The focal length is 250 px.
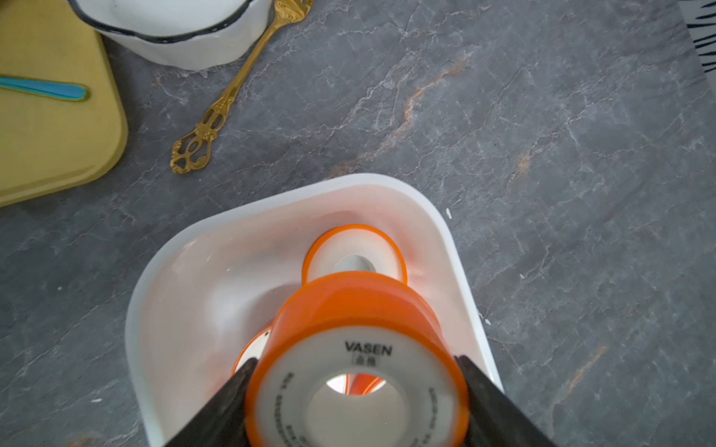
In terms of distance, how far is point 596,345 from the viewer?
222mm

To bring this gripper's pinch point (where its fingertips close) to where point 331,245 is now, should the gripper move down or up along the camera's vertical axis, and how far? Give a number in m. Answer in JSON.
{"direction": "up", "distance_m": 0.038}

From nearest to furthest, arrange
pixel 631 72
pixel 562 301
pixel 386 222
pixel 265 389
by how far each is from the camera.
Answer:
pixel 265 389
pixel 386 222
pixel 562 301
pixel 631 72

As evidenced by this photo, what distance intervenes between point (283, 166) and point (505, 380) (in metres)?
0.24

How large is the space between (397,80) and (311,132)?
8.6cm

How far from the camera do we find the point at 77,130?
16.9 cm

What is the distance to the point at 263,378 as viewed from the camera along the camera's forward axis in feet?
0.21

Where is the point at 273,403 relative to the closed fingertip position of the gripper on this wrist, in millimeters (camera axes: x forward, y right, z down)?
(-30, -21, -7)

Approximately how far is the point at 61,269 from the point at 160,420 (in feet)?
0.43

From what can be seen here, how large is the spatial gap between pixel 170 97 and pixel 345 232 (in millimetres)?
160

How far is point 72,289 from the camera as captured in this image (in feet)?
0.54

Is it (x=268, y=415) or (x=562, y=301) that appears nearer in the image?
(x=268, y=415)

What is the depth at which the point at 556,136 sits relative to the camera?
0.23 meters

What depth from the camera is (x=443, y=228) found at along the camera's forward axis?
137 millimetres

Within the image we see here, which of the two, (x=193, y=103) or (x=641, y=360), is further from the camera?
(x=641, y=360)

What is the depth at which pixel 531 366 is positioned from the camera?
8.29 inches

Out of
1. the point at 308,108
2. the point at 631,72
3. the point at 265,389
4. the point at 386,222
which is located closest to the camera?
the point at 265,389

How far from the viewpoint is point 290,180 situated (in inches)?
7.56

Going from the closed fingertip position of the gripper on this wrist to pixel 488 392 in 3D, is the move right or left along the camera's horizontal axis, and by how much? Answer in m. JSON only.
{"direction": "right", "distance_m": 0.034}

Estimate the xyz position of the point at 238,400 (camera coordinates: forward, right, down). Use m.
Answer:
(0.064, -0.030, 0.042)

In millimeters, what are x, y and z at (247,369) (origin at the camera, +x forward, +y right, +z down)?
(71, -31, 38)

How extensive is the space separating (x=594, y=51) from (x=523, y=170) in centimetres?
14.7

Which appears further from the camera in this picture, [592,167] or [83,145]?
[592,167]

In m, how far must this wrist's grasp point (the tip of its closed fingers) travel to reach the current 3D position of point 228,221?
0.09

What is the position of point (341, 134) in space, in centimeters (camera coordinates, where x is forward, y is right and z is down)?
(20.1, -1.1, -6.9)

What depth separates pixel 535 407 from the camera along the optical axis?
0.21m
